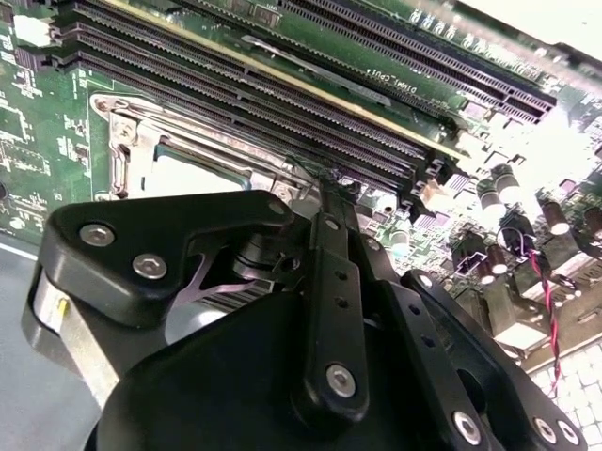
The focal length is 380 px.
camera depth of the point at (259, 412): 2in.
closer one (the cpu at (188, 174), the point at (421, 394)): The point at (421, 394).
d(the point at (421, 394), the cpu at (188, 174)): 5in.
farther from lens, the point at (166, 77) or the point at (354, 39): The point at (166, 77).
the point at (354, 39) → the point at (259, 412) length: 4in.
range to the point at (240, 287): 4in.
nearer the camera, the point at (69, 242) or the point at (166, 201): The point at (69, 242).
